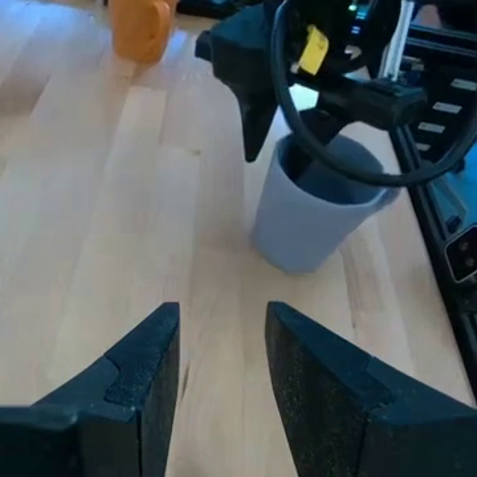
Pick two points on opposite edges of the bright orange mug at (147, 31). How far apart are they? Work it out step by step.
True size ≈ 7.5 cm
Opposite edges: (113, 31), (170, 31)
Size in the image = 170 - 113 = 57 px
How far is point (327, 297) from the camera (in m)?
0.381
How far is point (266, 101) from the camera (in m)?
0.360
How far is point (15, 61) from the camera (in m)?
0.522
